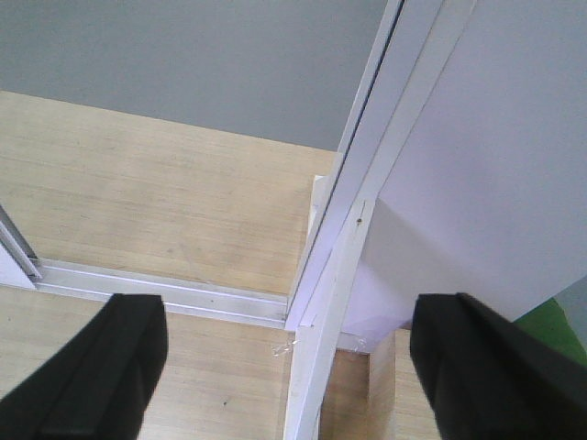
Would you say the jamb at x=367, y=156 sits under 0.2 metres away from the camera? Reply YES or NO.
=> NO
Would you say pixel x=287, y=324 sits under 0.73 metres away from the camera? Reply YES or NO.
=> NO
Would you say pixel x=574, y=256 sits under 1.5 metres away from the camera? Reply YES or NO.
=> YES
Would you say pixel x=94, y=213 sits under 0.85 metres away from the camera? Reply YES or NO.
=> NO
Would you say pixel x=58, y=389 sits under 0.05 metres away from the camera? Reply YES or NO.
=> NO
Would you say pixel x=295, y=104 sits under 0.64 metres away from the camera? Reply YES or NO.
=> NO
